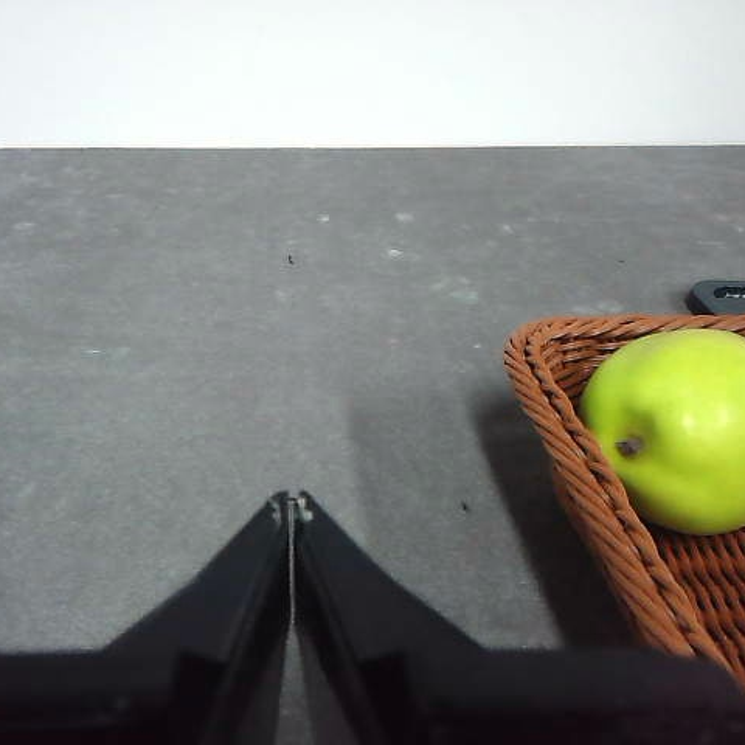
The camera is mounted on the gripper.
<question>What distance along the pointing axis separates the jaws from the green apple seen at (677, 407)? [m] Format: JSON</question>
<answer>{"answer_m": 0.098}</answer>
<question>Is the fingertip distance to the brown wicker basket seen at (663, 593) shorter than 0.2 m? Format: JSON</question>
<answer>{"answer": true}</answer>
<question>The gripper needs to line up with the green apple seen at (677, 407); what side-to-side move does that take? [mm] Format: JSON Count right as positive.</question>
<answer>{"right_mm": 126}</answer>
